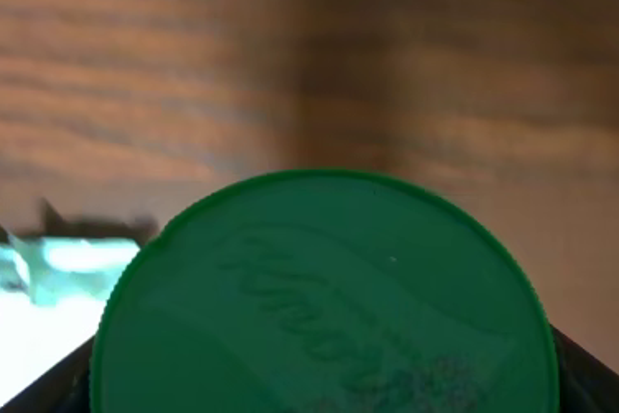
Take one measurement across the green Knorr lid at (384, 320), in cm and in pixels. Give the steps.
Actual span ≈ 5.5 cm
Edges: (102, 320), (545, 320)
Apparent span = 545 − 102 = 443 px
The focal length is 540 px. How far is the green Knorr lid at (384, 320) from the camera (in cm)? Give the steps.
Distance = focal length × actual span ÷ apparent span = 540 × 5.5 ÷ 443 = 6.7 cm
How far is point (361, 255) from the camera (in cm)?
6.9
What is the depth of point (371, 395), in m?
0.062
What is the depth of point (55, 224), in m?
0.207
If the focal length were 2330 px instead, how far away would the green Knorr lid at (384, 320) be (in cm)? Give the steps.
Distance = focal length × actual span ÷ apparent span = 2330 × 5.5 ÷ 443 = 28.9 cm
